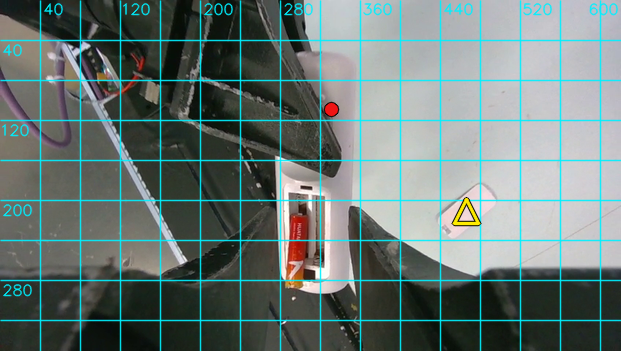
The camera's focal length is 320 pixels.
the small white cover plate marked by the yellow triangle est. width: 28 millimetres
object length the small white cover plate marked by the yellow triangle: 62 millimetres
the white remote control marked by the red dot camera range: 157 millimetres
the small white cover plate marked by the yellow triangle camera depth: 321 millimetres
